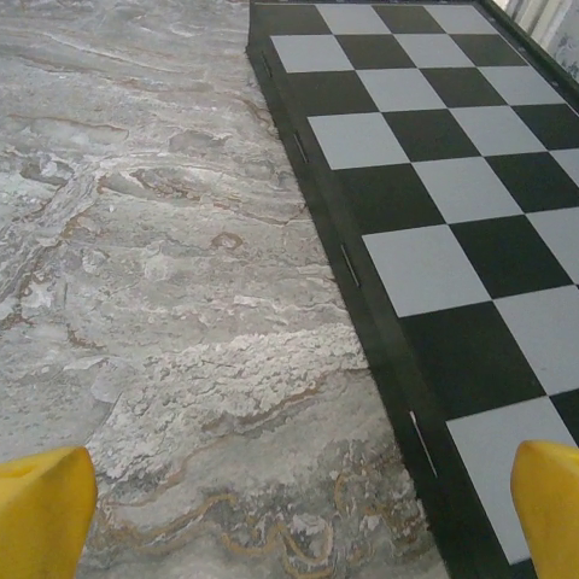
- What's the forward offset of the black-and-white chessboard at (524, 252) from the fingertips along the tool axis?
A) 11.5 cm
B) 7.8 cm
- A
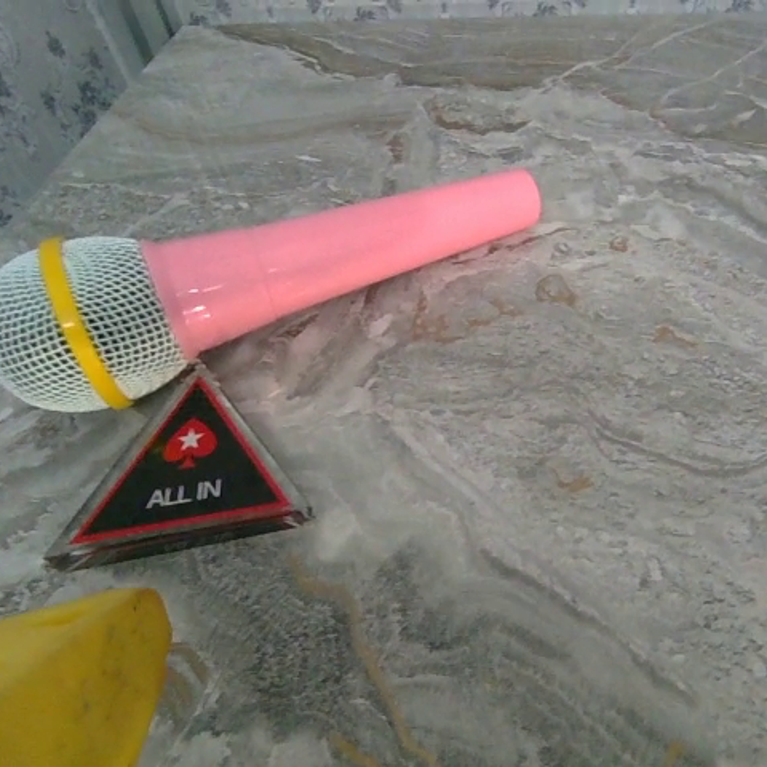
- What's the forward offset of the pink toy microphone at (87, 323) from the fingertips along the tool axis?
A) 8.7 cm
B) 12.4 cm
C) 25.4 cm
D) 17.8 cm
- A
